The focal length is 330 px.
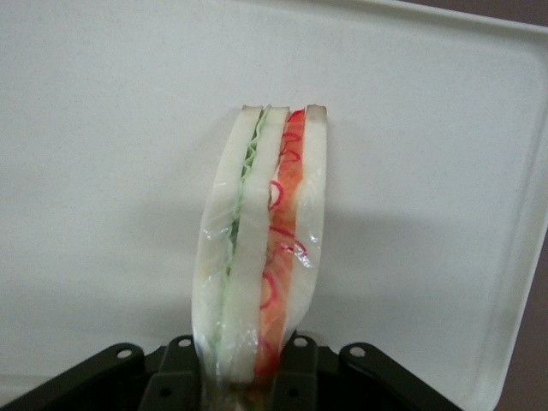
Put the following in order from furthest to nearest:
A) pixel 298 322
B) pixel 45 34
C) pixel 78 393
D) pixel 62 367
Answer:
pixel 62 367 > pixel 45 34 > pixel 298 322 > pixel 78 393

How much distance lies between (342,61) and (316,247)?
0.380ft

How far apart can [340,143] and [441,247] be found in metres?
0.091

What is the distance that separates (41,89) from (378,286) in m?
0.222

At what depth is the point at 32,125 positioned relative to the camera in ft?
0.587

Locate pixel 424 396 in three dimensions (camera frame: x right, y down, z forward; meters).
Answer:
(0.040, 0.051, 0.089)

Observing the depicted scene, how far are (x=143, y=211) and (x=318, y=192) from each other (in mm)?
112

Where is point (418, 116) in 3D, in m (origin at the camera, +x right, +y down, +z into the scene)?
(0.081, -0.053, 0.190)

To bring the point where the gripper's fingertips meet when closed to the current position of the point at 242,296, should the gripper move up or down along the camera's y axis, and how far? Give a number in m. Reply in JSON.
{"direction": "up", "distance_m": 0.023}

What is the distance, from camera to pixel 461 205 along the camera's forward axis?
0.657ft

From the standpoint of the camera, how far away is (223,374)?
10.6 cm

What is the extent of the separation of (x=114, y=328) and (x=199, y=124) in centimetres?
13.4

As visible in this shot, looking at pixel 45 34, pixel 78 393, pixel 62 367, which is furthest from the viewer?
pixel 62 367

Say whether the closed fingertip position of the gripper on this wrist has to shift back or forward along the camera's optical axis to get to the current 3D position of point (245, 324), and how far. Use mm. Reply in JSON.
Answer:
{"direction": "back", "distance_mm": 54}

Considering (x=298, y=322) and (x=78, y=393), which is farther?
(x=298, y=322)

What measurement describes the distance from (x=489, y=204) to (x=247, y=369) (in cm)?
17.7

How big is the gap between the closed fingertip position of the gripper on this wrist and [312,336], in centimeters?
6.5

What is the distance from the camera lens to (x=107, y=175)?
18.6 cm

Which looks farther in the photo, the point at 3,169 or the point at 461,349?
the point at 461,349

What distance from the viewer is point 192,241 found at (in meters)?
0.195

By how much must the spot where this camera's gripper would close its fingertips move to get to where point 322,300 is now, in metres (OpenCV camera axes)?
(0.041, 0.004, 0.043)

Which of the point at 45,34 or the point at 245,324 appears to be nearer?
the point at 245,324

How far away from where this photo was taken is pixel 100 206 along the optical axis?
189mm

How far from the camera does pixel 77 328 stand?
0.658 ft

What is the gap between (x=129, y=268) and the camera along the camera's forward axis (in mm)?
196

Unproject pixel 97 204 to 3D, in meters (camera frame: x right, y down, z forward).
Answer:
(-0.102, -0.003, 0.189)

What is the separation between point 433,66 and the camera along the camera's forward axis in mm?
186
